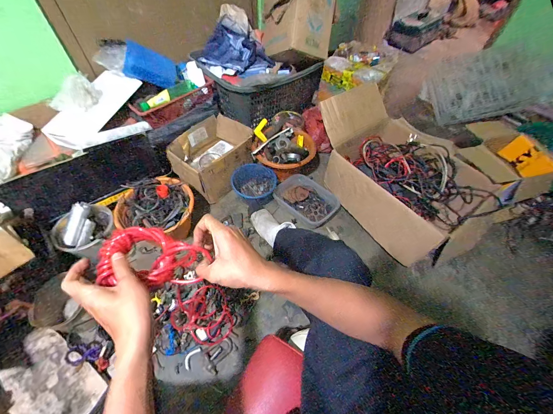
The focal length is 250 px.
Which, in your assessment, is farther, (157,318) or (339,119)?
(339,119)

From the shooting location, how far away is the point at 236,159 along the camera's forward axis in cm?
103.2

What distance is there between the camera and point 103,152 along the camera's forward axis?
0.824 m

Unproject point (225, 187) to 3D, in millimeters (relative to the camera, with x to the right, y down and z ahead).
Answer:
(-205, -76, 1011)

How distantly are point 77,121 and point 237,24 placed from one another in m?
0.774

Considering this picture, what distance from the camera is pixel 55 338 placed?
2.434 ft

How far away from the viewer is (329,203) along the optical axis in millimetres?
1038

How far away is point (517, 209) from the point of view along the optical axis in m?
0.948

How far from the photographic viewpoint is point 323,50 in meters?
1.075

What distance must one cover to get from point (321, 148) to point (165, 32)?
0.834 metres

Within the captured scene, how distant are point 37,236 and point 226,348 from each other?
0.647m

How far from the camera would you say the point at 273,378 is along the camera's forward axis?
539mm

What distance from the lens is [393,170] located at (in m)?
0.973

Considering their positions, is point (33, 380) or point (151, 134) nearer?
point (33, 380)

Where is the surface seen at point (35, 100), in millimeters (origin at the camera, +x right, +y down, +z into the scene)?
(-821, -364, 860)

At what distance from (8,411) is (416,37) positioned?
2.958 metres

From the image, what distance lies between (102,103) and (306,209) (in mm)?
834

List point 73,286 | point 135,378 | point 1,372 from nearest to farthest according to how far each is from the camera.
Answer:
point 135,378
point 73,286
point 1,372

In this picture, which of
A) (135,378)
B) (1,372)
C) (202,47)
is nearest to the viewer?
(135,378)

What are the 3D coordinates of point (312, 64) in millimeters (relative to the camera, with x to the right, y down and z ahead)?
(155, -616, 1091)

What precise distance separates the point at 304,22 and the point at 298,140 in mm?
450

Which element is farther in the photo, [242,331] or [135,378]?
[242,331]

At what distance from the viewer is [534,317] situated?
75.0 cm
